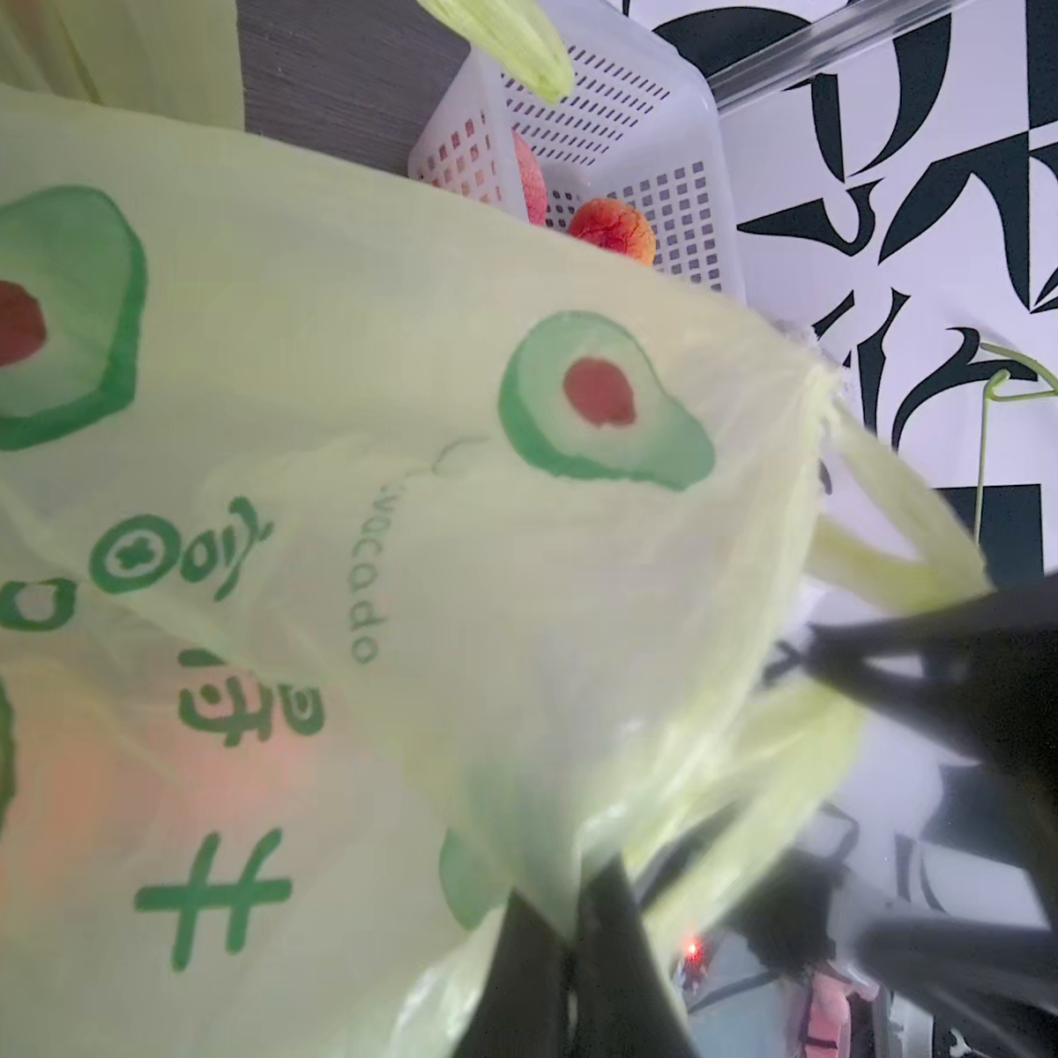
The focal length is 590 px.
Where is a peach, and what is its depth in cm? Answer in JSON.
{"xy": [610, 226], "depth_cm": 39.7}
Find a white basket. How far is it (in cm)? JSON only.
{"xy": [628, 141], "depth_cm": 43.6}
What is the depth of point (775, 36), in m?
0.663
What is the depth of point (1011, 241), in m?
0.604
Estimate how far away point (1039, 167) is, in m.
0.583
